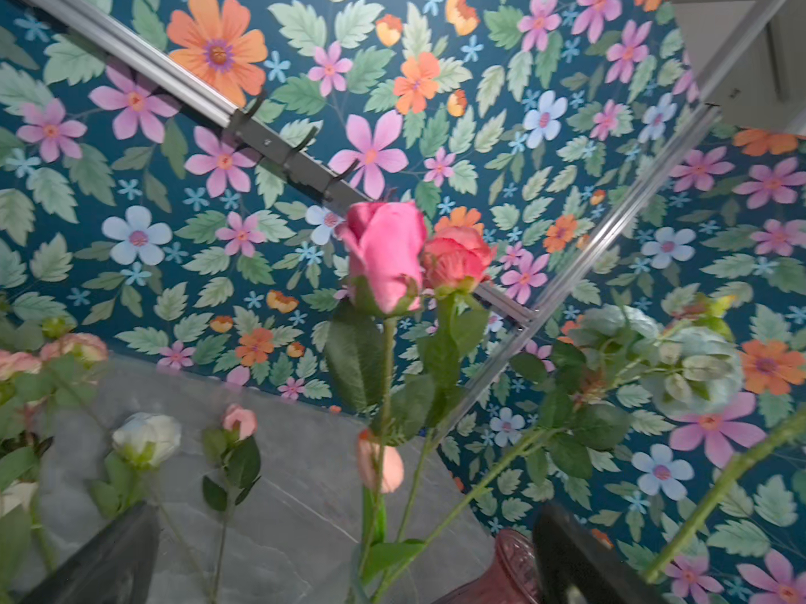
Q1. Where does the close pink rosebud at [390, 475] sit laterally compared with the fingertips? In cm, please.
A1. right 2.7

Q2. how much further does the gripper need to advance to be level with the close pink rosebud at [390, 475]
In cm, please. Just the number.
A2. 12.7

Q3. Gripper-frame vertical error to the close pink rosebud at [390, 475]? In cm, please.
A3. down 13.5

